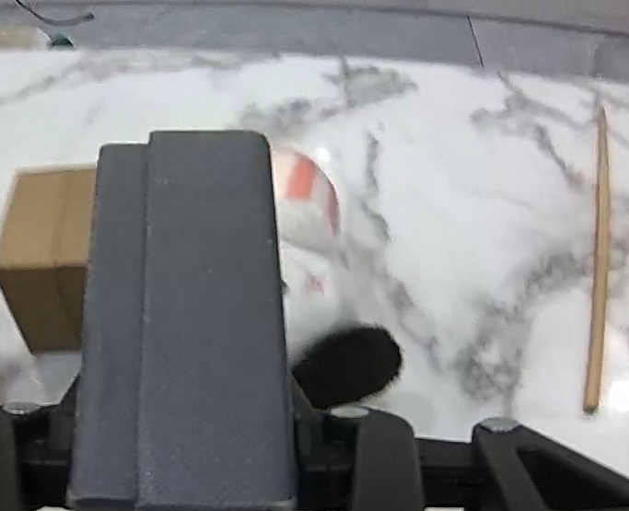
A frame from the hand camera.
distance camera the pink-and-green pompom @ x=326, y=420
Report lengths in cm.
I don't see a pink-and-green pompom.

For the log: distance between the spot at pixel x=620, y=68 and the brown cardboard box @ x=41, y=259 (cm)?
I'd say 126 cm.

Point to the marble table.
x=475, y=167

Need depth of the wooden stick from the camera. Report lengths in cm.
33 cm.

